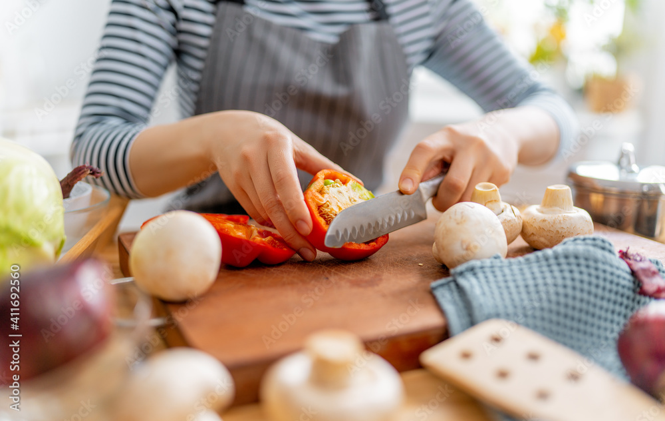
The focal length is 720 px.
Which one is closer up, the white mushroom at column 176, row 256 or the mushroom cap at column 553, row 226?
The white mushroom
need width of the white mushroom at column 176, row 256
6.4 cm
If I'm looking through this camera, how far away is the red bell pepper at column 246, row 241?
61.2 cm
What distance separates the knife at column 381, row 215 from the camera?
65.4 cm
